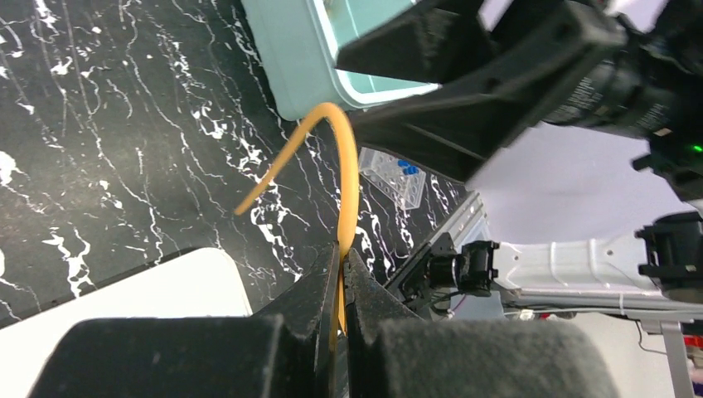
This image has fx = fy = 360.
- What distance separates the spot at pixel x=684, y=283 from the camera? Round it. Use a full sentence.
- The camera is separated from the spot at pixel x=684, y=283 by 39 centimetres.
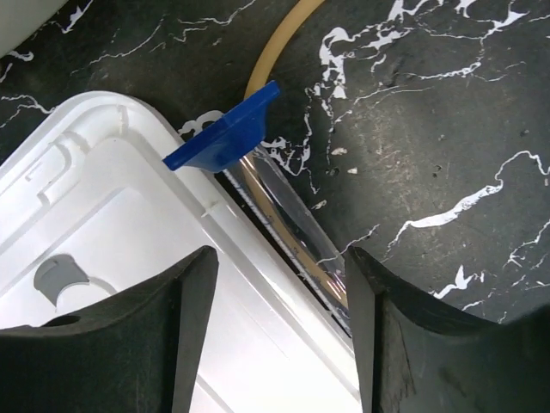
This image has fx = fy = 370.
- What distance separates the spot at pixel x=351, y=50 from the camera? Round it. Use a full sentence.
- The camera is separated from the spot at pixel x=351, y=50 by 17 centimetres.
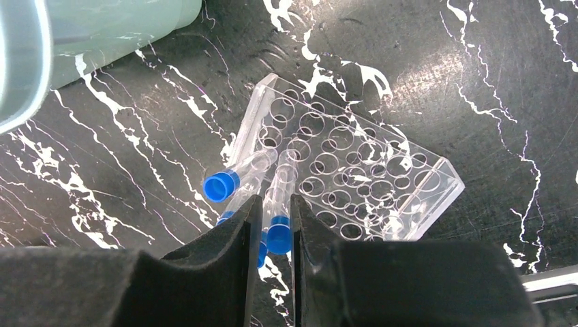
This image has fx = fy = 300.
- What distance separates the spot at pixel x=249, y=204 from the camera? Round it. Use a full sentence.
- The camera is separated from the spot at pixel x=249, y=204 by 13 centimetres.
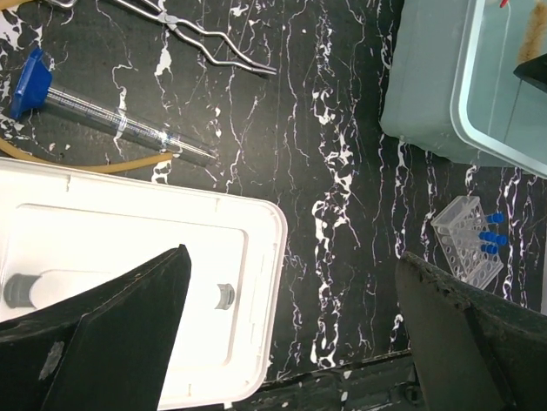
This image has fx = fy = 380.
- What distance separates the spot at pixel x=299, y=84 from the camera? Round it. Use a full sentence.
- The camera is separated from the spot at pixel x=299, y=84 by 44 centimetres.
